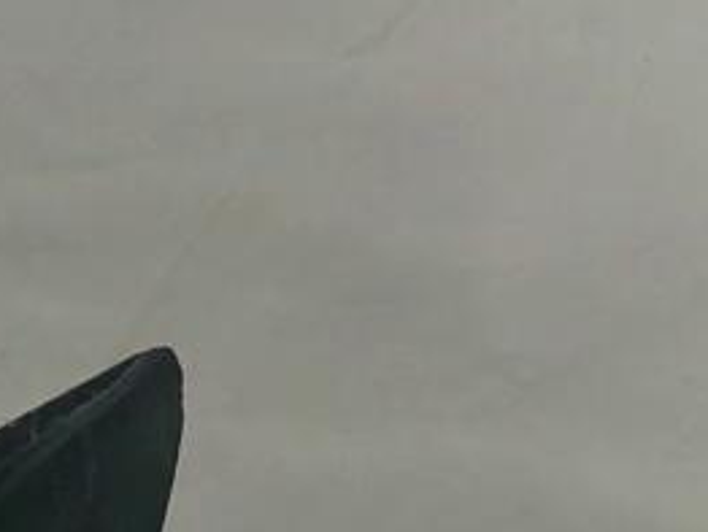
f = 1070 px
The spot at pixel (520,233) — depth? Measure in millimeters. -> 300
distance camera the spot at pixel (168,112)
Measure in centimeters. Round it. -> 32
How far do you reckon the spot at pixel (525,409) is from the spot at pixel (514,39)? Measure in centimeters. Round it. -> 11
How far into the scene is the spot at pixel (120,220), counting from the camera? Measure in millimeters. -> 318
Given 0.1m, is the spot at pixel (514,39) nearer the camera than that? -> No.
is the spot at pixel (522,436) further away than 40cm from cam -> No.
